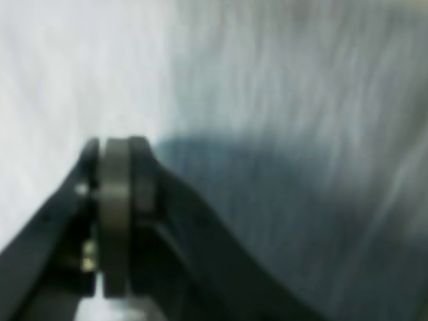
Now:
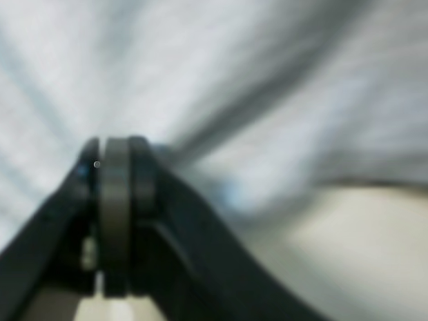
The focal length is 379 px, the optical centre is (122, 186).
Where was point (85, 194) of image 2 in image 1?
on the gripper
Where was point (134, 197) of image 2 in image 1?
on the gripper
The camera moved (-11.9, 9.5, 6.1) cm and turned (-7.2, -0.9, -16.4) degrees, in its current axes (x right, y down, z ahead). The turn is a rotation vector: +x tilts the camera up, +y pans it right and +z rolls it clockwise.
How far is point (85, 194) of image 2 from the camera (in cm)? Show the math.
In image 1: it moves with the camera, so can't triangulate
Depth ≈ 9.3 cm
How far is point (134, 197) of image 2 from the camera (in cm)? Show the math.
In image 1: it moves with the camera, so can't triangulate
Depth ≈ 9.1 cm
